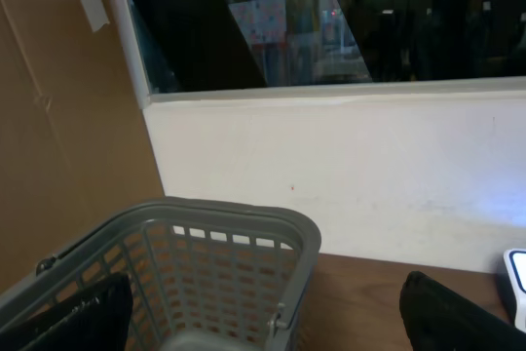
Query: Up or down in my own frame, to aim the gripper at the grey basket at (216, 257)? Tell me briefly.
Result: It's down in the gripper's frame.
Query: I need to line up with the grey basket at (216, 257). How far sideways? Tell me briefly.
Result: My estimate is 7 centimetres to the left.
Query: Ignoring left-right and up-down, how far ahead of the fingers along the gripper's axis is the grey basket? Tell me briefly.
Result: Around 28 centimetres forward.
